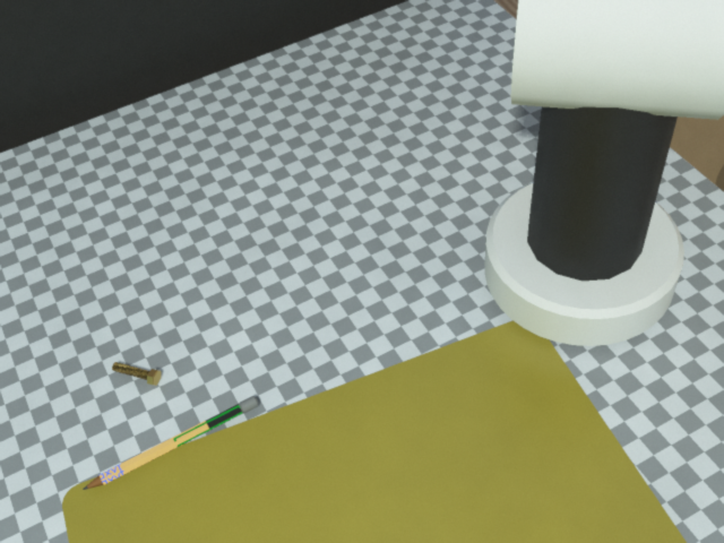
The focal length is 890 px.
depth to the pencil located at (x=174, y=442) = 20.0 in
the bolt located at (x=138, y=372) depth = 21.3 in
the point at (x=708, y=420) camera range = 19.8 in
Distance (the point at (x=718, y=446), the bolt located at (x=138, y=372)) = 13.4 in
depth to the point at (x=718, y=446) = 19.4 in
